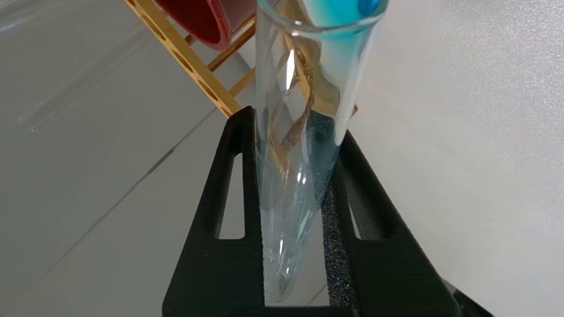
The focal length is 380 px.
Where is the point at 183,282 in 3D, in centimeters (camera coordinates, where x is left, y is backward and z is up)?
(1.9, -7.3, -2.3)

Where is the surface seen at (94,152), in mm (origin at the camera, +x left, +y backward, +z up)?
(236, -463, 8)

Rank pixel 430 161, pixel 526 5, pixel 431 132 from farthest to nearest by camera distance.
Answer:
1. pixel 430 161
2. pixel 431 132
3. pixel 526 5

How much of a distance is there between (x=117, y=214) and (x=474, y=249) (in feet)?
1.399

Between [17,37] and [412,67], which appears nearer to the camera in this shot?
[412,67]

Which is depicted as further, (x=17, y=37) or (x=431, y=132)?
(x=17, y=37)

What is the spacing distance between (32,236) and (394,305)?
0.519 m

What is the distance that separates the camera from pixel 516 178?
0.240 m

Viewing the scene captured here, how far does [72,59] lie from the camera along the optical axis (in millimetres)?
412

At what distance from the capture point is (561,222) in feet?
0.791

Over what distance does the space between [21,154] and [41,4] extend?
17.3cm

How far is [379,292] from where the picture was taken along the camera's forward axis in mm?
72

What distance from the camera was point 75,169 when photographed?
459mm

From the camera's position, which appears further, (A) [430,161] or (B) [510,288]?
(B) [510,288]

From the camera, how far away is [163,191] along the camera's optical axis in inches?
20.88

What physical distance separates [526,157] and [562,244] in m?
0.085

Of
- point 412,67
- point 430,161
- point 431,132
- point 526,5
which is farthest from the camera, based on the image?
point 430,161

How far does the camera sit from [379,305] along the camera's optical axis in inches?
2.74

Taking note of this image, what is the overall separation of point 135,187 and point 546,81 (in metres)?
0.466

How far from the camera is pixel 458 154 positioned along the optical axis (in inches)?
10.67

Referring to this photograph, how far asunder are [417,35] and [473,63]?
32 mm

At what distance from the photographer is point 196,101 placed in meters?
0.507

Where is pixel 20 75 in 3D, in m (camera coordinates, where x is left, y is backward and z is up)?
(0.288, -0.393, 0.091)
